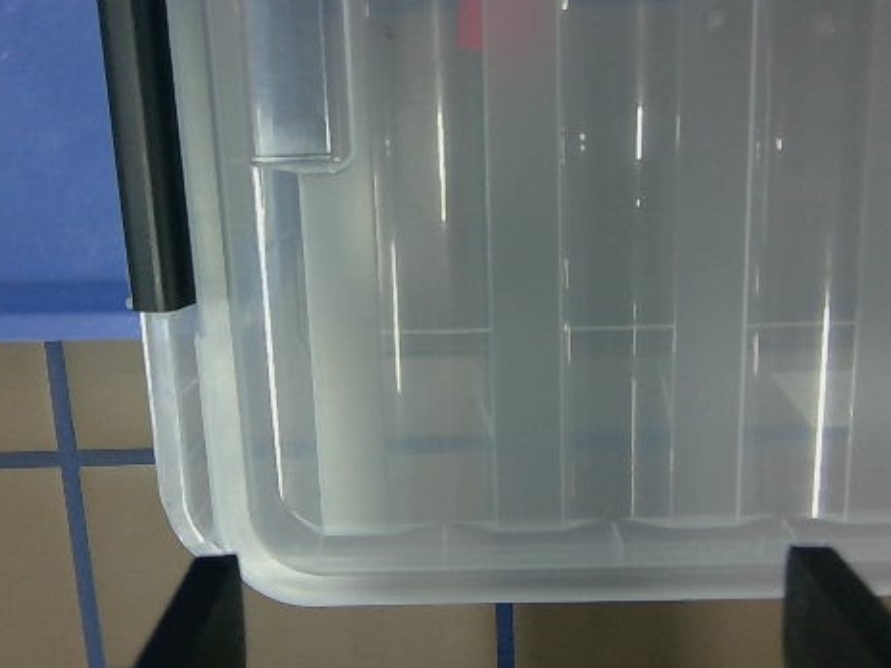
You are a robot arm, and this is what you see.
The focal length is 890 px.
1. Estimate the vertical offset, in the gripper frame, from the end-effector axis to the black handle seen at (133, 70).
3.9 inches up
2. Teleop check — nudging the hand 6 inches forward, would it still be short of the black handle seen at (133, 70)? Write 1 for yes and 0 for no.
0
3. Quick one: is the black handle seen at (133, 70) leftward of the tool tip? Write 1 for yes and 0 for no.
1
